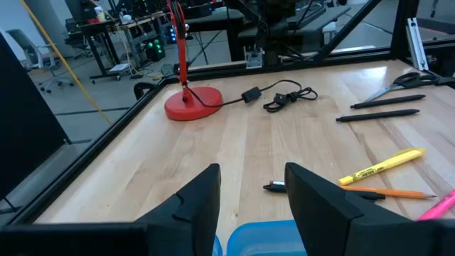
Along the gripper's pointing direction, how far is the fingertip plane from the orange pencil seen at x=391, y=192? Give it in mm.
143
Check the wrist cam and decide if the hand goes up or down to aim at the blue box seen at x=263, y=238.
down
Distance between end-effector fingertips and the yellow highlighter seen at x=384, y=165? Give it in mm.
290
Is the orange pencil seen at x=391, y=192 to your left, gripper-wise? (yes/no)
No.
Work out whether, in its camera frame, the gripper shifts up or down to point straight at the orange pencil seen at x=391, y=192.
down
Where does the blue box seen at x=263, y=238 sit, left or right, with respect to the gripper?
right
